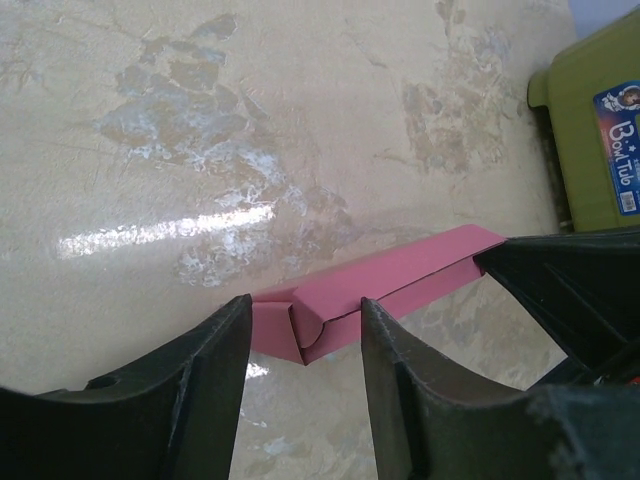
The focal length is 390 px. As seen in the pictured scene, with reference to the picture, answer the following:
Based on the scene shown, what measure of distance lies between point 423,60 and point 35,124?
30.0 cm

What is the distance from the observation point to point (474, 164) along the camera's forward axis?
0.368 metres

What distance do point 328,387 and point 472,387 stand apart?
19.4 cm

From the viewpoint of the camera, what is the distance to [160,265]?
205mm

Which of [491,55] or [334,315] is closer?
[334,315]

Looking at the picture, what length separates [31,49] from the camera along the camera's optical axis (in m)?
0.187

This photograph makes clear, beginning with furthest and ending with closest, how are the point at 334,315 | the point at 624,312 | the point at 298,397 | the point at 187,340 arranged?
1. the point at 298,397
2. the point at 624,312
3. the point at 334,315
4. the point at 187,340

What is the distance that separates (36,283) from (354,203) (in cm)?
19.2

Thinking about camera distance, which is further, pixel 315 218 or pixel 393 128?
pixel 393 128

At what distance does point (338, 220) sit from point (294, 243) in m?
0.040

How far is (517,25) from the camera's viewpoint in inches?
17.85

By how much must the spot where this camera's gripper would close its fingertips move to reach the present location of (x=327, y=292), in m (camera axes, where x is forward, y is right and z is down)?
(0.011, 0.009, -0.004)

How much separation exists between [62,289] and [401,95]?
0.911 feet

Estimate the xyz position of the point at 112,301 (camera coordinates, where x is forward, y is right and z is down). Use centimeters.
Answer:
(19.1, -10.5, 2.9)

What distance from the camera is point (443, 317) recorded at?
1.037ft

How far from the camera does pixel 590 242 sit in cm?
17.8

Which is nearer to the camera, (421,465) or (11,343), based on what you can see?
(421,465)

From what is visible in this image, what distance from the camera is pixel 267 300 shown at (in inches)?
7.24

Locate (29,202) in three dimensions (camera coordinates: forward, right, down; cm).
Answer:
(17.8, -13.7, -1.9)

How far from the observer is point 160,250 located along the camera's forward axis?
206 mm

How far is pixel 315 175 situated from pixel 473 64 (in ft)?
0.791

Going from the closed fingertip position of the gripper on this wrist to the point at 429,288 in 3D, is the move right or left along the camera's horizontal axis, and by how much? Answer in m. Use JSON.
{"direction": "right", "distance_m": 0.063}

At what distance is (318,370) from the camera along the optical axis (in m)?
0.247

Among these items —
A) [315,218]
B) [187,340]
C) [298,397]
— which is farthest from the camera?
[315,218]

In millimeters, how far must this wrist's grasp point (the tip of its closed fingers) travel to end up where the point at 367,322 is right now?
31

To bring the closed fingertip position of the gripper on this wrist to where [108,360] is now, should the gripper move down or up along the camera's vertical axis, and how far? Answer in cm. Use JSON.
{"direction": "down", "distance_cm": 3.2}

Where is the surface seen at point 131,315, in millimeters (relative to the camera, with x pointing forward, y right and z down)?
(194, -98, 36)
